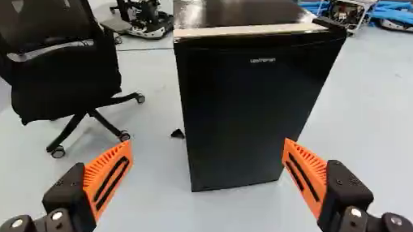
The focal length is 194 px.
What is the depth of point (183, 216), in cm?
88.5
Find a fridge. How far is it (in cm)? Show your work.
Pixel: (257, 98)
Edges: (179, 92), (318, 95)
Size in pixels = sqrt((318 - 179)^2 + (95 - 92)^2) = 139 px
Physical size: about 44.7 cm
Distance = focal length * physical size / size in pixels = 194 * 44.7 / 139 = 62.4 cm
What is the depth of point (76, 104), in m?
0.863
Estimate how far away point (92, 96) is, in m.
0.886
